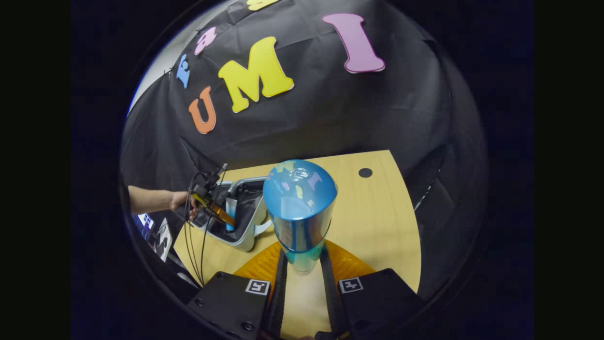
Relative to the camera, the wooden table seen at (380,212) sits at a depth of 37.4 cm.
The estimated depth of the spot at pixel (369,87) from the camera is 42.3 cm.
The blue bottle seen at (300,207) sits 6.0 cm from the camera.
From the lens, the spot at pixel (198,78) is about 54.5 cm away.
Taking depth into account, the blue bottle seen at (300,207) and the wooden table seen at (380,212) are 40.1 cm apart.
